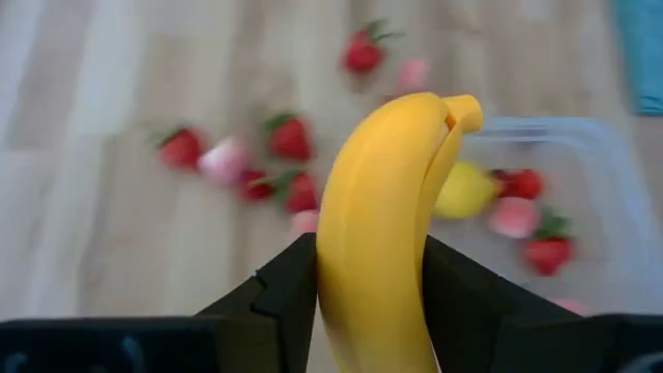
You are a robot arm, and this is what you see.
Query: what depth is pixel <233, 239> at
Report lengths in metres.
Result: About 0.245 m from the camera.
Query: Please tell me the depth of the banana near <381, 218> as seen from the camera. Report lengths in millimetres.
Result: I'd estimate 91 mm.
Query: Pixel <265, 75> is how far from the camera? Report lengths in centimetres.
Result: That's 28.5 cm.
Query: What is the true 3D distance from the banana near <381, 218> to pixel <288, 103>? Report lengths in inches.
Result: Straight line: 8.3 in.
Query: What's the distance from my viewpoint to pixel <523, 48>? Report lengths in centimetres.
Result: Maybe 32.2 cm.
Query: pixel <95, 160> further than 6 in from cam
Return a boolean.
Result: true
